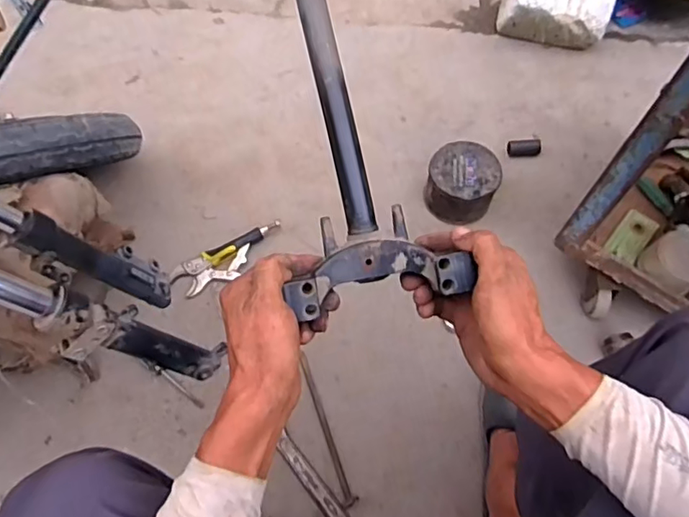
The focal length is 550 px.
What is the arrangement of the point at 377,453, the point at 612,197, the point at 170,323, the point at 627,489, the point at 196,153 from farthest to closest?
the point at 196,153 → the point at 170,323 → the point at 377,453 → the point at 612,197 → the point at 627,489

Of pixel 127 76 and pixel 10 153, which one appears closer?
pixel 10 153

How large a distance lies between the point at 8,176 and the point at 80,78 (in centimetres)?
56.3

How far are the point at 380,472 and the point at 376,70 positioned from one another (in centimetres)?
82.8

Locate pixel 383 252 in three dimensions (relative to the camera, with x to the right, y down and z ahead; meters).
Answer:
(0.032, -0.005, 0.446)

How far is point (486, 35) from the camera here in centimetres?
121.3

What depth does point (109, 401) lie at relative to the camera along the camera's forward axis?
2.998ft

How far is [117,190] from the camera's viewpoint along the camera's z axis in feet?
3.521

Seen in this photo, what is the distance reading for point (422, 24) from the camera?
4.181 ft

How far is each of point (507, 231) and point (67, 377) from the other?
0.805 meters

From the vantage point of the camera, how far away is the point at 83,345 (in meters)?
0.494

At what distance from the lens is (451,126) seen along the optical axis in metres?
1.122

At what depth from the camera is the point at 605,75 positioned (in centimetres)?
114.7

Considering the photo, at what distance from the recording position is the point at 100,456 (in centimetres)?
42.0

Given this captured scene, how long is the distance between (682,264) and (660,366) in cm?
43.5

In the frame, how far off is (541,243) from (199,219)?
25.08 inches

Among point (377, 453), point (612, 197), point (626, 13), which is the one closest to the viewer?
point (612, 197)

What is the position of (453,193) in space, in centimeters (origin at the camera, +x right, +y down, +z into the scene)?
(19.0, -11.3, 95.3)

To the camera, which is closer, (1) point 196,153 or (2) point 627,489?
(2) point 627,489

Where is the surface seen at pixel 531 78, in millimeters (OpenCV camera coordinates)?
(397, -381, 1161)

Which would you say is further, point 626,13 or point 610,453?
point 626,13

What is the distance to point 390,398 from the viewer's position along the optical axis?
35.32 inches

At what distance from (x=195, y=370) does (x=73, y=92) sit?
0.912 meters
